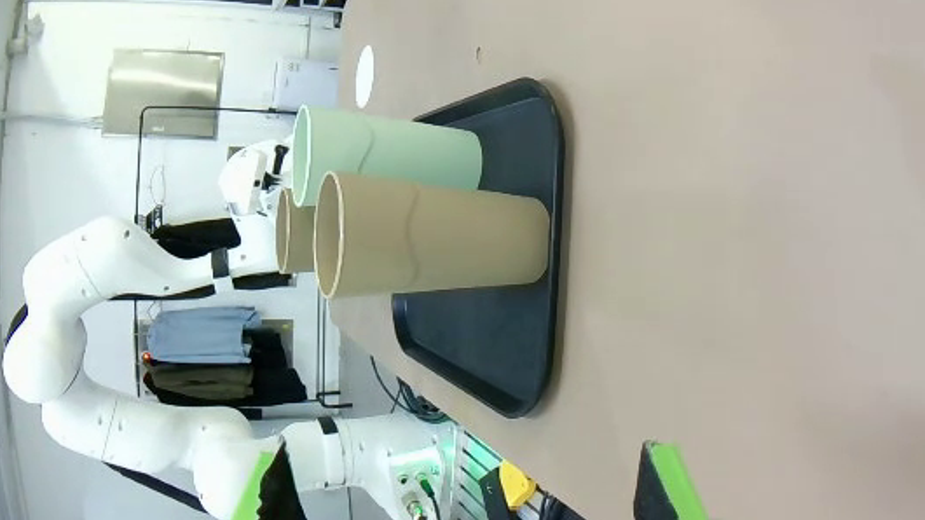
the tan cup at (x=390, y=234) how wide About 2.7 in, judging by the image.
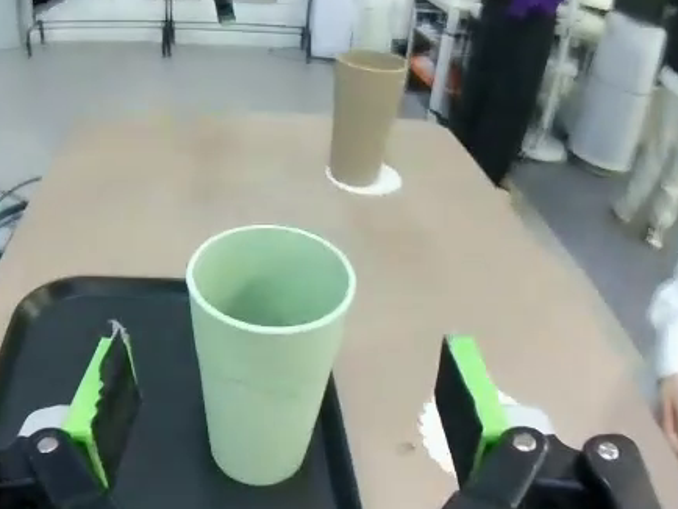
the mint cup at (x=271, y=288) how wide About 2.9 in, judging by the image.
